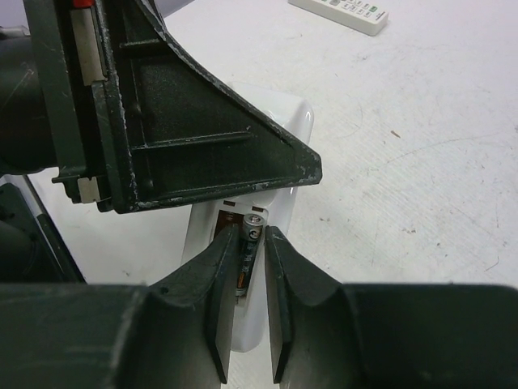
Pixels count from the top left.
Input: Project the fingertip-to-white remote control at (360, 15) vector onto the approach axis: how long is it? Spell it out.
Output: three hundred seventy-three millimetres
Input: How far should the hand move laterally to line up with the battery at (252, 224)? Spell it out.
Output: one millimetre right
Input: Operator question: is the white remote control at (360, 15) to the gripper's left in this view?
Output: no
